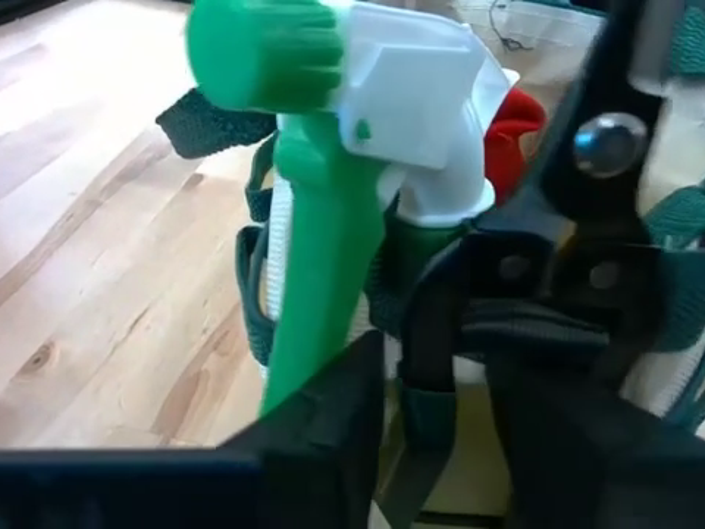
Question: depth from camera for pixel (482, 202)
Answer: 87 millimeters

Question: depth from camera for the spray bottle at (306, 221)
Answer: 81 millimeters

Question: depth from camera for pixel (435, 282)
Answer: 85 millimeters

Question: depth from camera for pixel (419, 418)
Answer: 90 millimeters

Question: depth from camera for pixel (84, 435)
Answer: 193 millimeters

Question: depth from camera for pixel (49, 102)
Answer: 381 millimeters

